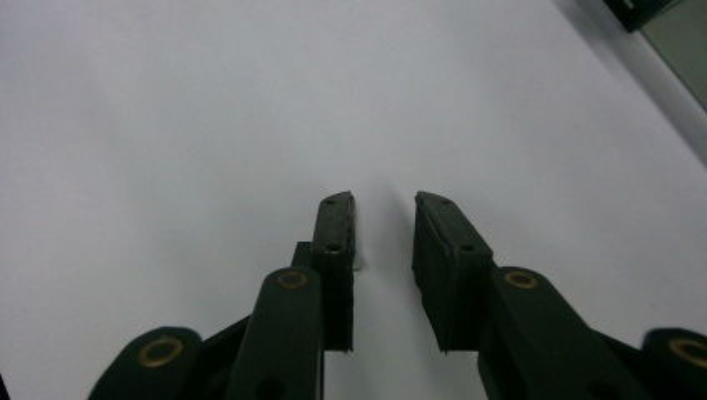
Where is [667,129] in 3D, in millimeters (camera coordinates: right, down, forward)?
(107, -24, 122)

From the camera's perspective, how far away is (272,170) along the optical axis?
13.0 cm

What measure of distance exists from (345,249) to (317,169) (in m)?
0.059

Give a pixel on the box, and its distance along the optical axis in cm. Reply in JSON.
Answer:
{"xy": [666, 25], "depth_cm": 11.7}

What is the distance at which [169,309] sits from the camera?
0.125m

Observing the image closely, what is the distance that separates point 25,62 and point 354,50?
131 mm

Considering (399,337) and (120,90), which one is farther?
(120,90)

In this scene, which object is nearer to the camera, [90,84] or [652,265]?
[652,265]

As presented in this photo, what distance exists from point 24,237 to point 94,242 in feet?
0.090

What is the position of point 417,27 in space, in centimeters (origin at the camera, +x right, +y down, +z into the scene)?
(2.4, -6.4, 13.4)

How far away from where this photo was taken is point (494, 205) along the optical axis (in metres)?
0.122

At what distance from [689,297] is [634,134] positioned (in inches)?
2.16

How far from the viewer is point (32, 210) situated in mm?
134

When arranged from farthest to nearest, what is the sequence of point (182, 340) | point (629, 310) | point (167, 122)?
point (167, 122) → point (629, 310) → point (182, 340)

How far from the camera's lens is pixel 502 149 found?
12.5 cm

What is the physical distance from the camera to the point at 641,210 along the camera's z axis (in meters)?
0.119

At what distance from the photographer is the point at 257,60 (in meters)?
0.137

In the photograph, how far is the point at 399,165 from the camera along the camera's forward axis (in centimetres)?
12.7
